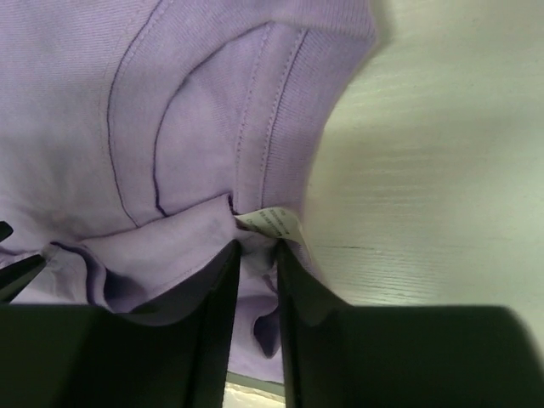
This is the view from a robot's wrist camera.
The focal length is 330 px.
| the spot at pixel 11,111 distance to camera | 14.7 cm |
